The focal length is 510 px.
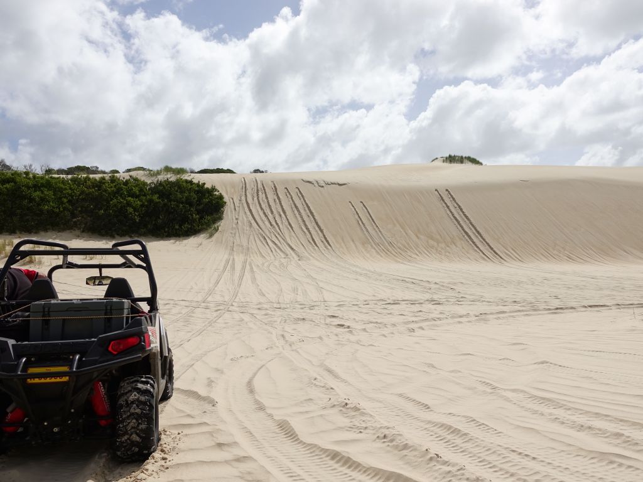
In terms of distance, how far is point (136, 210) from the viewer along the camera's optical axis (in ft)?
77.2

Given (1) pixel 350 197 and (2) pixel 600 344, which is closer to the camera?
(2) pixel 600 344

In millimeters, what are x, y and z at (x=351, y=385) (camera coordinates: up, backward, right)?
(-1452, -5137, 299)

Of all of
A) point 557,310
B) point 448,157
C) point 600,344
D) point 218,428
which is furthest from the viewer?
point 448,157

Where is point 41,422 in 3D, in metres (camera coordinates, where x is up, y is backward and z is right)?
(-1.13, -3.20, -1.75)

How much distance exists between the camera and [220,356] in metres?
6.53

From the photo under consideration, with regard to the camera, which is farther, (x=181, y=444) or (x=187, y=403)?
(x=187, y=403)

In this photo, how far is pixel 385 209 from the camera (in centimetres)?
2692

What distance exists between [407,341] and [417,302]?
12.6 feet

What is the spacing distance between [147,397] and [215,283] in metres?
11.1

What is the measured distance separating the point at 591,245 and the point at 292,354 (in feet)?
69.9

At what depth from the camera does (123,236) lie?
23297mm

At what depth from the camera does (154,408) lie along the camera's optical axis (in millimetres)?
3455

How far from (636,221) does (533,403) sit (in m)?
25.7

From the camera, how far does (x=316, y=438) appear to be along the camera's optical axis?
3842mm

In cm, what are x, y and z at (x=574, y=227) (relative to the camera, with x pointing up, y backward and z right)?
(66, -2519, 1244)

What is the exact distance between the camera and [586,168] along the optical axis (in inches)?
1639

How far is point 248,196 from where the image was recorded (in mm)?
28141

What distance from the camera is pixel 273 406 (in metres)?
4.60

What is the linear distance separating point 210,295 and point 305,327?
4569 mm

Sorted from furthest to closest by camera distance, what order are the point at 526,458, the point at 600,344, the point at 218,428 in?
the point at 600,344, the point at 218,428, the point at 526,458

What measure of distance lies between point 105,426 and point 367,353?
3.71 m

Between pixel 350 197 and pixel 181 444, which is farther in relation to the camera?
pixel 350 197
